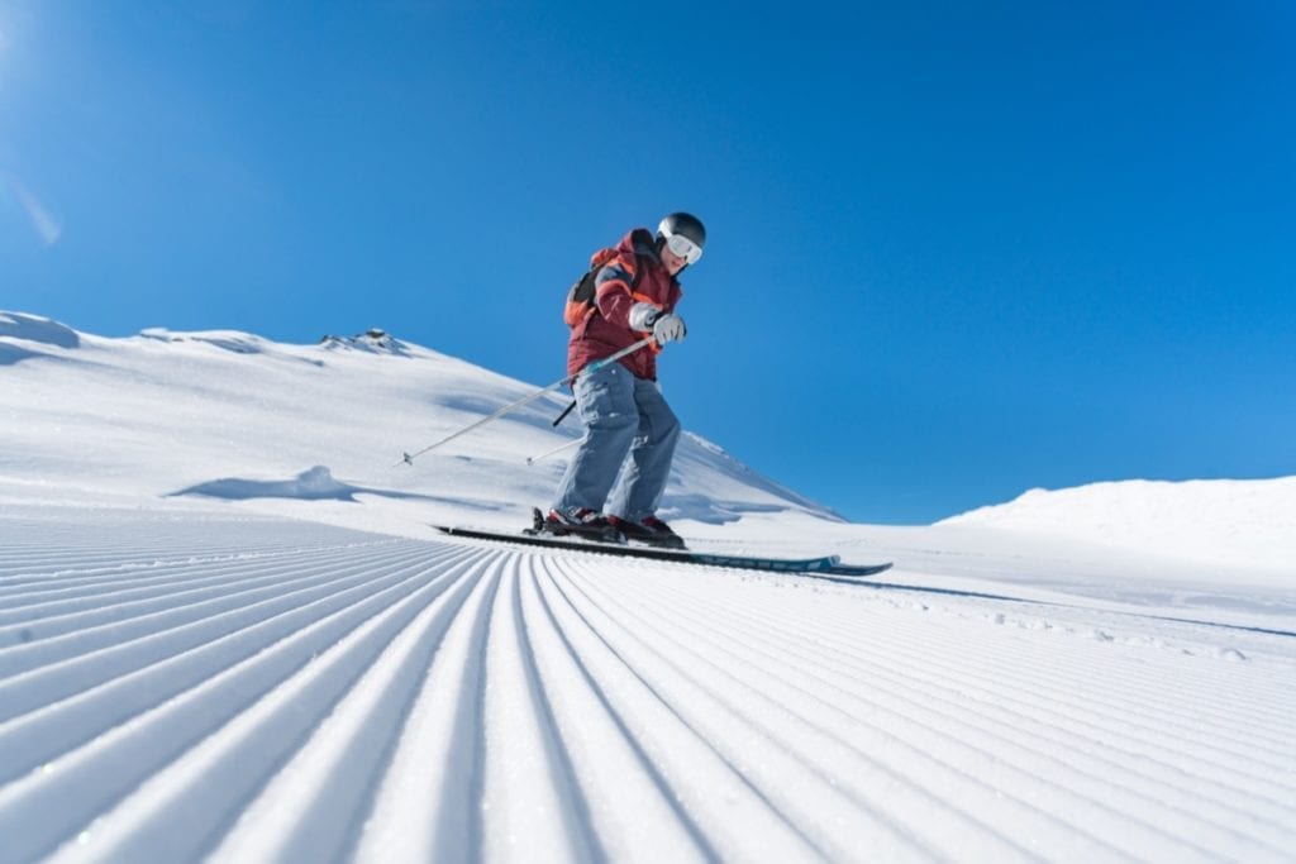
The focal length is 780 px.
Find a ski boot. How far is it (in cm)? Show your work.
Position in the image: (648, 531)
Endpoints: (608, 520), (684, 542)
Apparent size = √((684 - 608)² + (542 - 520)²) = 79 px
Actual size ≈ 35.7 cm
Depth = focal length × actual size / apparent size = 780 × 35.7 / 79 = 352.5 cm
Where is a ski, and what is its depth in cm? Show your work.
Position in the image: (681, 555)
Endpoints: (436, 525), (886, 568)
Apparent size = √((886 - 436)² + (568 - 525)²) = 452 px
Actual size ≈ 180.4 cm
Depth = focal length × actual size / apparent size = 780 × 180.4 / 452 = 311.3 cm
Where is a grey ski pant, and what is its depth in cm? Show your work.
Position in the image: (616, 438)
Endpoints: (610, 515), (629, 371)
Apparent size = √((629 - 610)² + (515 - 371)²) = 145 px
Actual size ≈ 65.2 cm
Depth = focal length × actual size / apparent size = 780 × 65.2 / 145 = 350.7 cm
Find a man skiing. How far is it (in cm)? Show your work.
Position in the image: (625, 388)
Endpoints: (604, 539), (661, 220)
Apparent size = √((661 - 604)² + (539 - 220)²) = 324 px
Actual size ≈ 150.9 cm
Depth = focal length × actual size / apparent size = 780 × 150.9 / 324 = 363.3 cm
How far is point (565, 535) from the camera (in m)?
3.46
